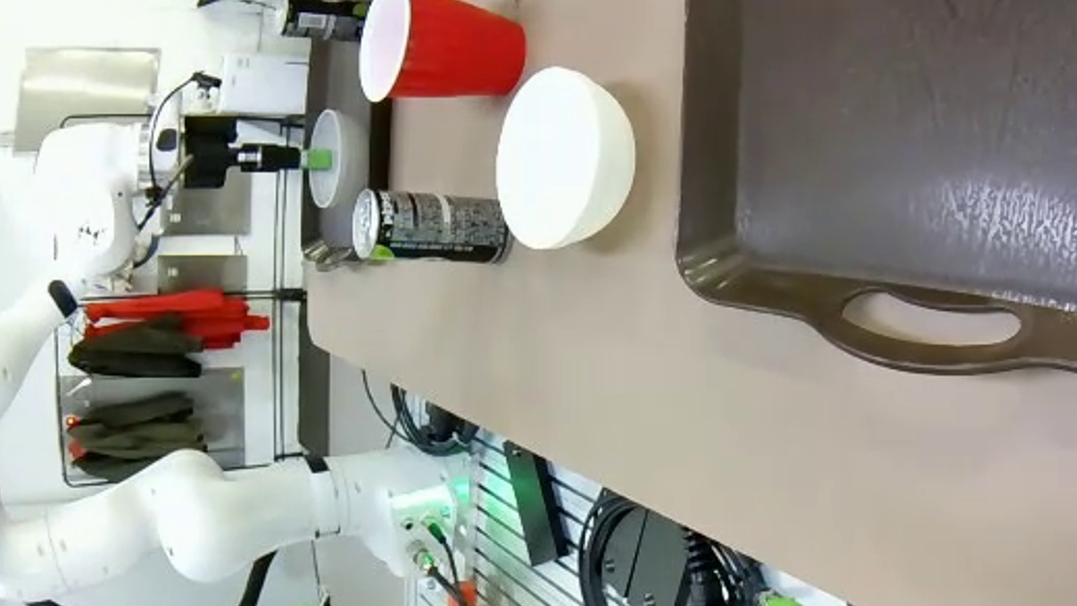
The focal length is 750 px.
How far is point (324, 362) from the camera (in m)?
4.047
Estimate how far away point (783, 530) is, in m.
0.370
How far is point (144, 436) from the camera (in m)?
3.830
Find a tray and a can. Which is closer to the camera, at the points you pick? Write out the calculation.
Tray: at (934, 79), depth ≈ 26.7 cm
Can: at (395, 225), depth ≈ 51.9 cm
Depths: 26.7 < 51.9
Closer to the camera: tray
